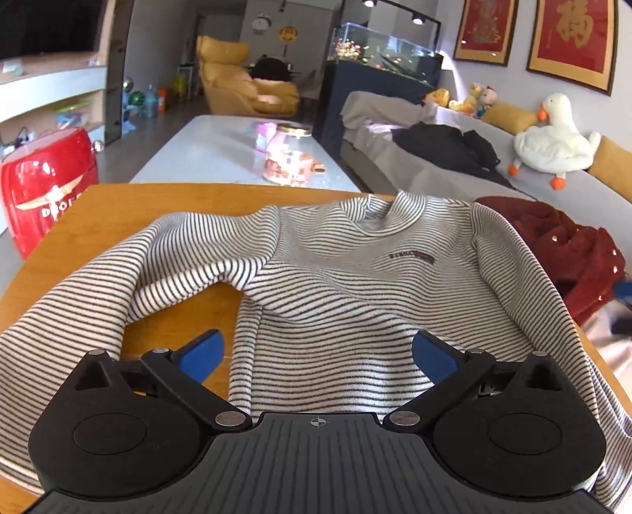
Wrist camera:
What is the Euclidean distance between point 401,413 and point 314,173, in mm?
799 millimetres.
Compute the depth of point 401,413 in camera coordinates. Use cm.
6.3 centimetres.
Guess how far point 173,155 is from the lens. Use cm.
77.4 centimetres.
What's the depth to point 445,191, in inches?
42.2 inches.
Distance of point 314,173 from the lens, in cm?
80.9 centimetres.
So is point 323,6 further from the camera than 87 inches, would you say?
Yes.
